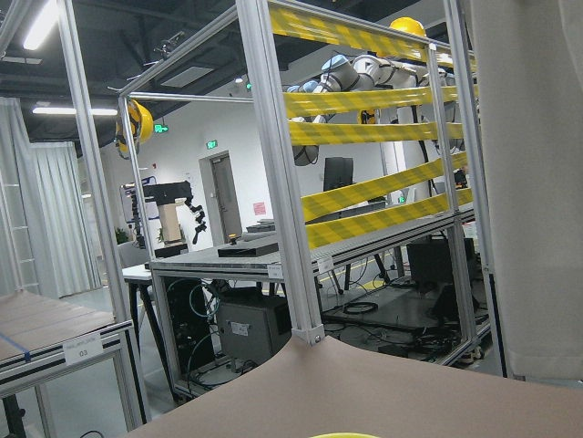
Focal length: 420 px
Q: In this picture, how far from the camera is the point at <564, 189>?
A: about 87.2 cm
Q: From the point at <423, 140>, how far is the point at <344, 411>?
A: about 209.8 cm
Q: depth from camera for the point at <423, 140>
A: about 230.5 cm
Q: Estimate how far from the lens the point at <257, 104> is.
A: about 55.9 cm
Q: From the camera's point of view, is the point at <418, 81> more than 500 cm away?
A: no
Q: The point at <425, 173> is how far from the camera?
A: about 217.5 cm
